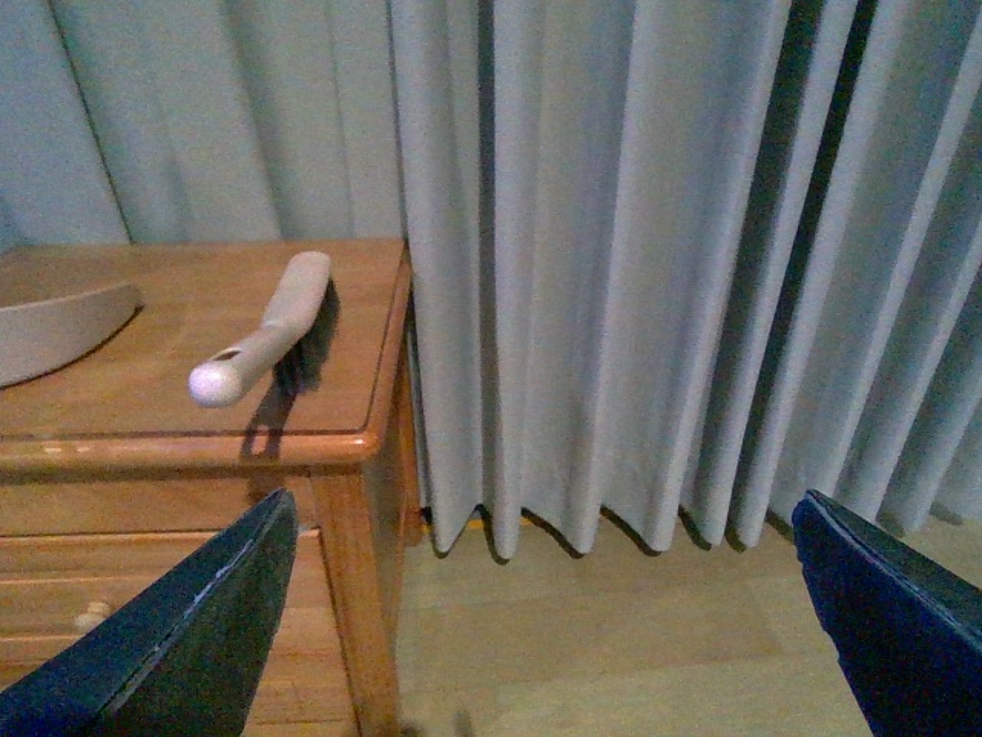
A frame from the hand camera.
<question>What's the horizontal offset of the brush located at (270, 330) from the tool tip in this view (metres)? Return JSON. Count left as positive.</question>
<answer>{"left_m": 0.150}</answer>
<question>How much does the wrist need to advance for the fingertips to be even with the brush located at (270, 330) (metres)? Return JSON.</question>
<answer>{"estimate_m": 0.275}</answer>
